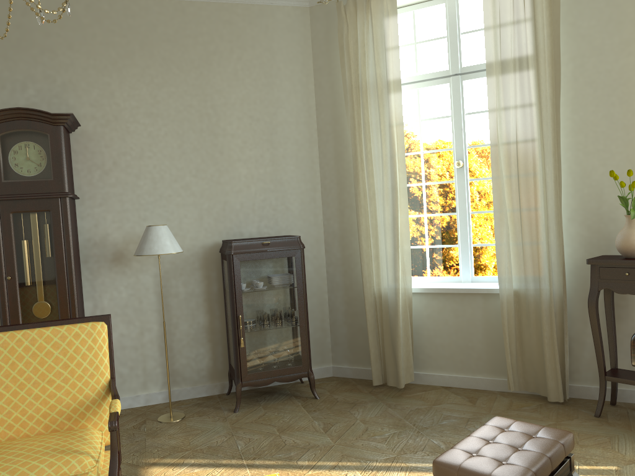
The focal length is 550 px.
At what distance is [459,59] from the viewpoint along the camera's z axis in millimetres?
4813

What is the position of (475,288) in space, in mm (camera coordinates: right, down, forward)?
(1309, 417, 4543)

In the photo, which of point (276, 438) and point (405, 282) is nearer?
point (276, 438)

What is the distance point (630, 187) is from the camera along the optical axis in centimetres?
370

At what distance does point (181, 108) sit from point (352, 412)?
9.64 ft

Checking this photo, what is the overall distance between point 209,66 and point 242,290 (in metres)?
2.02

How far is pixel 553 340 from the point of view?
4.14 meters

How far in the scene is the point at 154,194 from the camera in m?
4.76

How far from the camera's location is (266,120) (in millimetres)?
5037

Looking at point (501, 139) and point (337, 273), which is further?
point (337, 273)

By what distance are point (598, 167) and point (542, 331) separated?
130 cm

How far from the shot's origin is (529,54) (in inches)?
161

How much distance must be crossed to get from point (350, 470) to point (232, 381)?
1846 mm

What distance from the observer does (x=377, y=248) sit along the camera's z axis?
484 centimetres

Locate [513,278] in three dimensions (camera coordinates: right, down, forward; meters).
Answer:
(1.56, 0.32, 4.39)

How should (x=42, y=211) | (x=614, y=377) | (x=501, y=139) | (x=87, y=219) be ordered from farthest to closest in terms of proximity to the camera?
(x=87, y=219) > (x=501, y=139) > (x=42, y=211) > (x=614, y=377)

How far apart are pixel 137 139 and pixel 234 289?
1.56 meters

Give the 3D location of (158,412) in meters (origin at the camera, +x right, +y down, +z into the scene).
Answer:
(-1.32, 1.45, 4.57)

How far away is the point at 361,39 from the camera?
4.73 m

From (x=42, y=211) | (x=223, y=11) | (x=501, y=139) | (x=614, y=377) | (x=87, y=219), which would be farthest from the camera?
(x=223, y=11)

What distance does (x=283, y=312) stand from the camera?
14.9 ft

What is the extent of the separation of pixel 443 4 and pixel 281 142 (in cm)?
188

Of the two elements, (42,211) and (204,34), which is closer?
(42,211)
